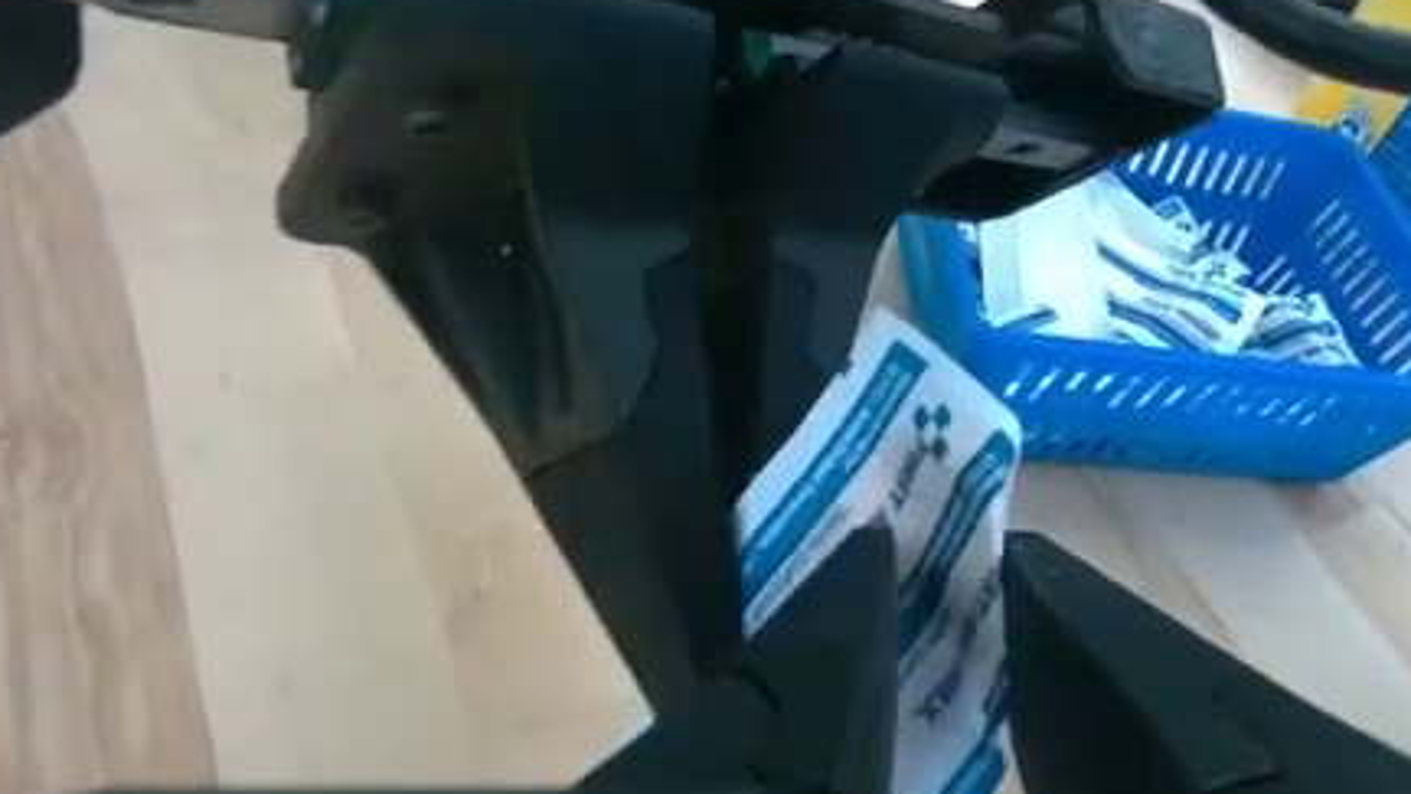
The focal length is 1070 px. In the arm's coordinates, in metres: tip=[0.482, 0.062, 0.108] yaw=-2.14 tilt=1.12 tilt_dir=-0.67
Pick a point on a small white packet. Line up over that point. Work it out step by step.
Small white packet: at (899, 452)
Going straight down, the gripper lands at: (952, 572)
Offset right in the image ≈ -0.006 m
Offset up in the image ≈ 0.010 m
Image right, in the arm's axes = (cos(yaw), sin(yaw)) = (cos(-2.14), sin(-2.14)) = (-0.539, -0.842)
Image up, in the arm's axes = (-sin(yaw), cos(yaw)) = (0.842, -0.539)
Move = offset right × image right + offset up × image up = -0.006 × (-0.539, -0.842) + 0.010 × (0.842, -0.539) = (0.012, 0.000) m
Target = tip + move = (0.482, 0.062) + (0.012, 0.000) = (0.494, 0.062) m
Distance to move = √(0.012² + 0.000²) = 0.012 m
Lined up before moving (within 0.02 m)? 0.012 < 0.02, so yes
